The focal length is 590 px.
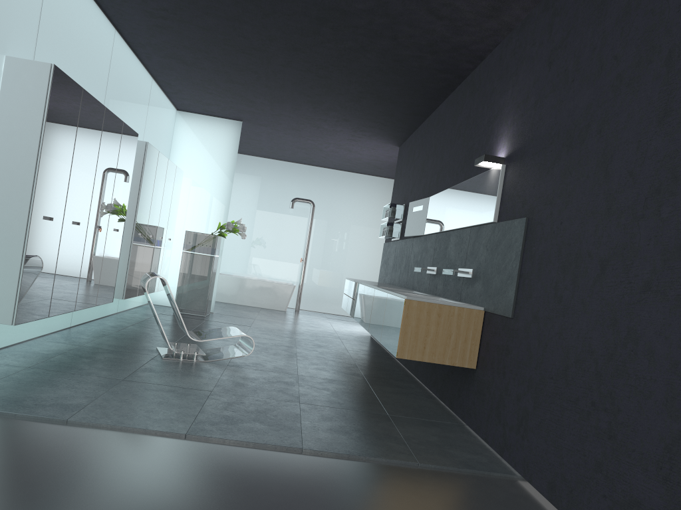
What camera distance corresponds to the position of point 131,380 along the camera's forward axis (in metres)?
5.15

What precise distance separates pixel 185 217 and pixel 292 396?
679 cm

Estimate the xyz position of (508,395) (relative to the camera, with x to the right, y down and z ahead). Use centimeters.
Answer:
(129, 98, 451)

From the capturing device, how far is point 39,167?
16.2 ft

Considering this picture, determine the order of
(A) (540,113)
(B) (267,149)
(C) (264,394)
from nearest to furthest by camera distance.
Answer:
1. (A) (540,113)
2. (C) (264,394)
3. (B) (267,149)

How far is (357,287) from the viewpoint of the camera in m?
8.84

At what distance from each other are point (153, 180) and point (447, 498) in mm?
6814

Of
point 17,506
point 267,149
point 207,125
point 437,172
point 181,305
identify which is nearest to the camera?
point 17,506

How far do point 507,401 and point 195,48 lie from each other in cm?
592

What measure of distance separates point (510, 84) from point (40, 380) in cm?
486

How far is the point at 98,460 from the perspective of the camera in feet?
10.8

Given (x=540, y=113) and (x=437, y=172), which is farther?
(x=437, y=172)

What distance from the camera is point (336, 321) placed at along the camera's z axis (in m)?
13.6

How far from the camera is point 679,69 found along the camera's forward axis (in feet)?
9.81

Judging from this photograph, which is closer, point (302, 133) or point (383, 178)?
point (302, 133)

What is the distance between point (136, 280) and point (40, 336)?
2.31 meters

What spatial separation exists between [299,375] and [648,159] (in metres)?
4.34

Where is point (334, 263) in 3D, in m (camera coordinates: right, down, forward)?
(-0.17, -0.12, 15.48)

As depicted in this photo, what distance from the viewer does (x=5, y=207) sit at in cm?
490

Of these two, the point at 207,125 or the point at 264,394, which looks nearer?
the point at 264,394

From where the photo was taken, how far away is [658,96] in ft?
10.3

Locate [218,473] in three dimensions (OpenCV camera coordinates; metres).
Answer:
(-0.69, 1.17, 3.36)

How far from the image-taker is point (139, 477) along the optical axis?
3.14 meters
